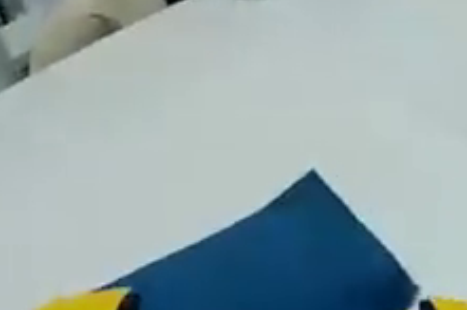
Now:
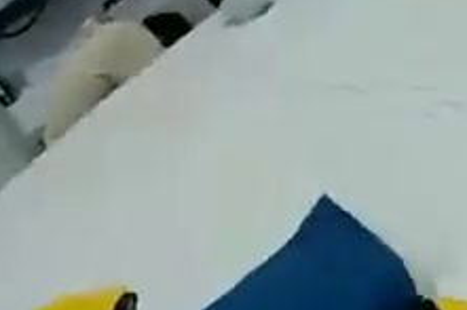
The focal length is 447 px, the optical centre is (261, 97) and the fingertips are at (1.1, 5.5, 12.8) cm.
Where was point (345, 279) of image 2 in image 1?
[326, 247]
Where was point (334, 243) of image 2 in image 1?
[317, 215]
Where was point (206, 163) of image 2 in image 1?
[195, 120]
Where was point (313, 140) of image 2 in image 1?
[305, 119]
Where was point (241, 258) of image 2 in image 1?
[219, 214]
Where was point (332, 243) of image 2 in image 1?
[315, 215]
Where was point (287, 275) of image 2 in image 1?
[266, 234]
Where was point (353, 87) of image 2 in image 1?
[354, 81]
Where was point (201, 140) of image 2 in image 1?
[194, 98]
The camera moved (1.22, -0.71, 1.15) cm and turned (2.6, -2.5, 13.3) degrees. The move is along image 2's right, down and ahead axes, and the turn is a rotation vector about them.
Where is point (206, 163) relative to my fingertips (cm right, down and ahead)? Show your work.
Same point in image 1: (195, 120)
Lens distortion: small
Corrected for the turn = (195, 120) rotated by (-2.6, 2.5, -13.3) degrees = (224, 152)
Disparity in x = 224 - 206 = 18 px
Pixels from centre = 224 - 261 = -37 px
Depth = (focal length × move right - pixels from centre × move ahead) / disparity = (447 × 1.22 - (-37) × 1.15) / 18 = (545.34 - (-42.55)) / 18 = 587.89 / 18 = 32.7 cm
Right of the camera = (x - centre x) × depth / focal length = (206 - 261) × 32.7 / 447 = -4.0 cm
Down from the camera = (y - centre y) × depth / focal length = (163 - 97) × 32.7 / 447 = 4.8 cm
From the fingertips = (right, down, depth) - fingertips = (-4.0, 4.8, 32.7) - (1.1, 5.5, 12.8) = (-5.1, -0.7, 19.9) cm
If I closed now, would that point be between the fingertips? no
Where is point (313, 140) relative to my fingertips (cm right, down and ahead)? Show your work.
Same point in image 1: (305, 119)
Lens distortion: small
Corrected for the turn = (305, 119) rotated by (-2.6, 2.5, -13.3) degrees = (331, 126)
Disparity in x = 331 - 313 = 18 px
Pixels from centre = 331 - 261 = 70 px
Depth = (focal length × move right - pixels from centre × move ahead) / disparity = (447 × 1.22 - 70 × 1.15) / 18 = (545.34 - 80.5) / 18 = 464.84 / 18 = 25.8 cm
Right of the camera = (x - centre x) × depth / focal length = (313 - 261) × 25.8 / 447 = 3.0 cm
Down from the camera = (y - centre y) × depth / focal length = (140 - 97) × 25.8 / 447 = 2.5 cm
From the fingertips = (right, down, depth) - fingertips = (3.0, 2.5, 25.8) - (1.1, 5.5, 12.8) = (1.9, -3.0, 13.0) cm
If I closed now, would that point be between the fingertips? no
